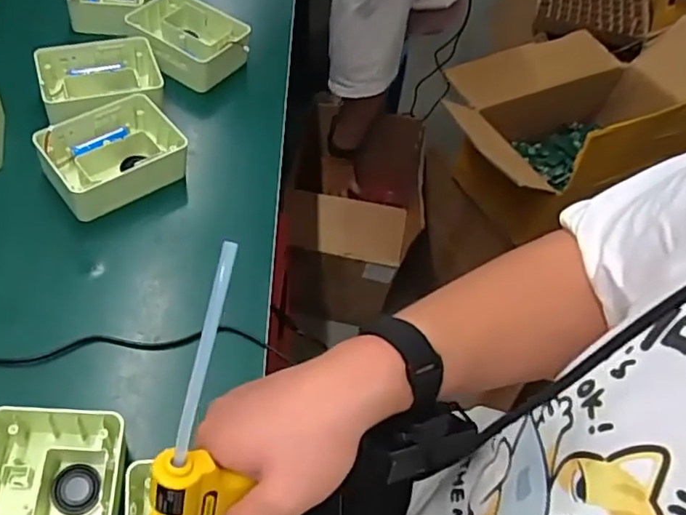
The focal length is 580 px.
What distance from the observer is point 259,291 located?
0.61 meters

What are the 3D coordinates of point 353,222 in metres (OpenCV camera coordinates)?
(0.014, -0.074, 1.284)

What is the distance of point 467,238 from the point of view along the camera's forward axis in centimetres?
140.2

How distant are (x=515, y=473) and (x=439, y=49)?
3.782 feet

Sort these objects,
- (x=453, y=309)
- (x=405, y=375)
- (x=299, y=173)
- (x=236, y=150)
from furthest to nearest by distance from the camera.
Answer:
1. (x=299, y=173)
2. (x=236, y=150)
3. (x=453, y=309)
4. (x=405, y=375)

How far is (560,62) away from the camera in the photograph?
1.34m

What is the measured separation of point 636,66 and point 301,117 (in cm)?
70.7

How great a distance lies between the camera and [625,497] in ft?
0.93

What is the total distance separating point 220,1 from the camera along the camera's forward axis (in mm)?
898

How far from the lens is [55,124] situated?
1.960 feet

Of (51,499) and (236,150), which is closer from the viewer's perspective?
(51,499)

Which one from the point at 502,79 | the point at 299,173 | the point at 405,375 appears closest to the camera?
the point at 405,375

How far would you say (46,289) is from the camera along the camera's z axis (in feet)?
1.75

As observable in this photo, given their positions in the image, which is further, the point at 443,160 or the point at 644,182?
the point at 443,160

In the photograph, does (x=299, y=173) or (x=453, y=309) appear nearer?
(x=453, y=309)

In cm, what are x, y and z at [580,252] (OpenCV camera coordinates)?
(16.0, -0.3, 44.7)

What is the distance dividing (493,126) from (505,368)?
0.79 metres

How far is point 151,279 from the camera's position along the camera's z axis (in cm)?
56.1

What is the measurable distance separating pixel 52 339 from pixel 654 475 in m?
0.46

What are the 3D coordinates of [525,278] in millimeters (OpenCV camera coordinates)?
(123, 15, 443)

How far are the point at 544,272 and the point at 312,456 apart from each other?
21.5 centimetres

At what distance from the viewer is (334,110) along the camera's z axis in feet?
4.32

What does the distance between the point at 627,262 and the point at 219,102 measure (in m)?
0.55
